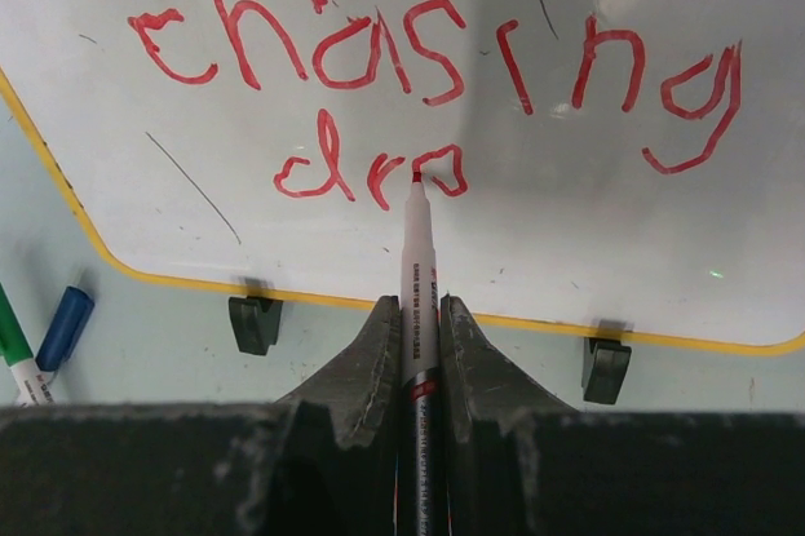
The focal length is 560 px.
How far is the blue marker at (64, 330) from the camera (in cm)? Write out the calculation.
True size: about 4.3 cm
Edge pixels: (46, 372), (83, 290)
Apparent size = sqrt((83 - 46)^2 + (372 - 290)^2) = 90 px
Depth = focal length * true size / apparent size = 560 * 4.3 / 90 = 26.8 cm
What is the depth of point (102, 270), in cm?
28.1
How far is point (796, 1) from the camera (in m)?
0.135
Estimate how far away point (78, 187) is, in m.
0.220
